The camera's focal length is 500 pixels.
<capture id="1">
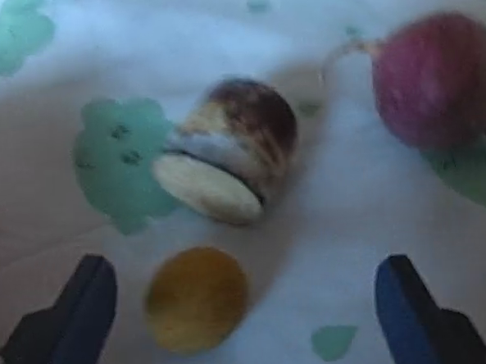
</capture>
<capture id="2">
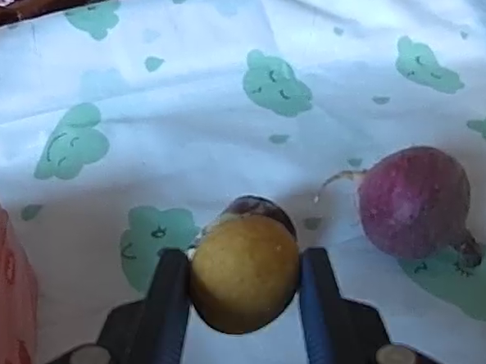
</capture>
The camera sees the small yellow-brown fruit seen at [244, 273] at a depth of 10.7 cm.
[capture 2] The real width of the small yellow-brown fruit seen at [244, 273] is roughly 2.4 cm.
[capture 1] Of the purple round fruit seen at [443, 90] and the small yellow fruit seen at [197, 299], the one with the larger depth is the purple round fruit.
